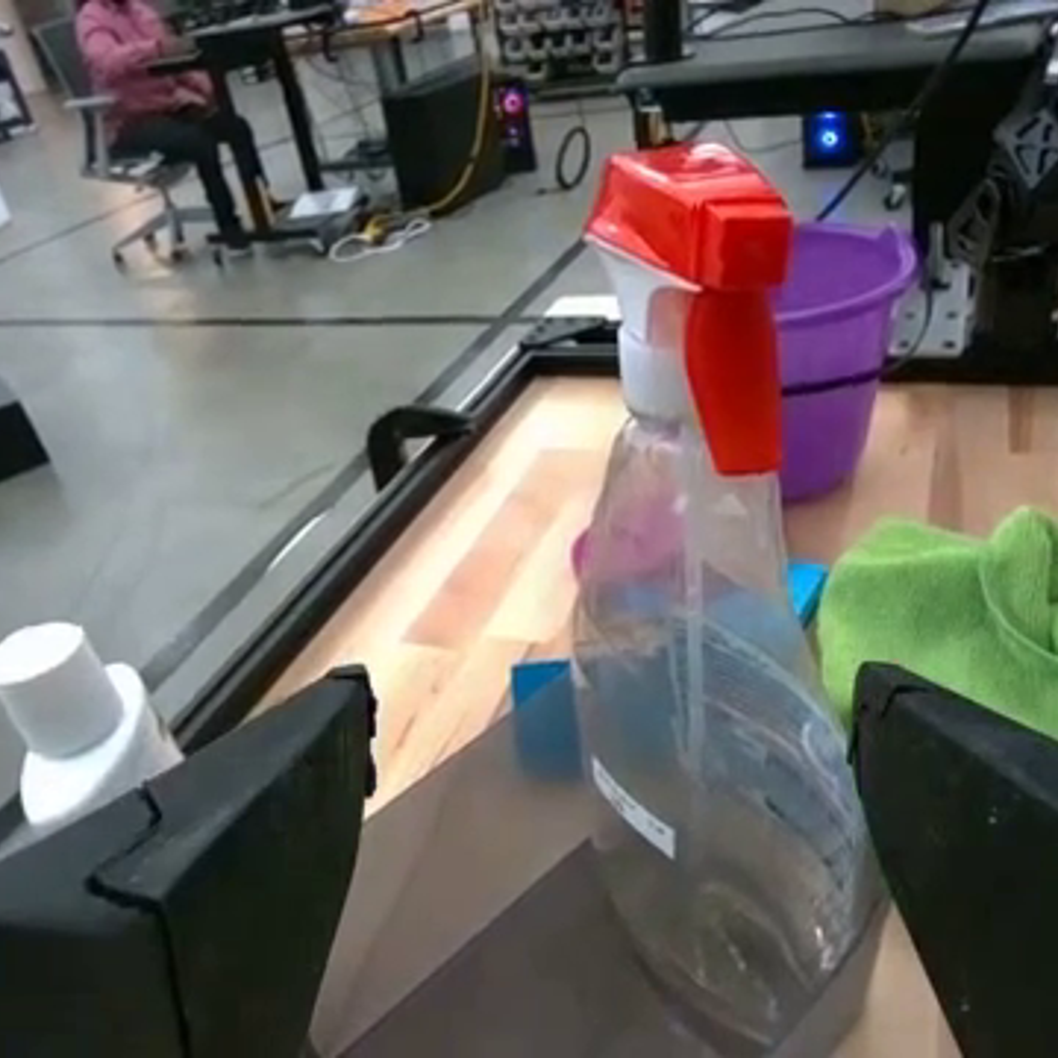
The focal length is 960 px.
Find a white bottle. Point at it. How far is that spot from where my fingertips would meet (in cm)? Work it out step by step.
Where the fingertips would meet: at (619, 705), depth ≈ 11.0 cm
White bottle: at (74, 700), depth ≈ 25.6 cm
Ahead = object depth − fingertip depth = 25.6 − 11.0 = 14.6 cm
Right of the fingertips ≈ -13.3 cm
Down from the fingertips ≈ 2.5 cm
Total distance = √(ahead² + right² + down²) = √(14.6² + (-13.3)² + 2.5²) = 19.9 cm
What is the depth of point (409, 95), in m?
4.13
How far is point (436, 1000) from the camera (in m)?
0.34
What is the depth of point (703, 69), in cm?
111.1
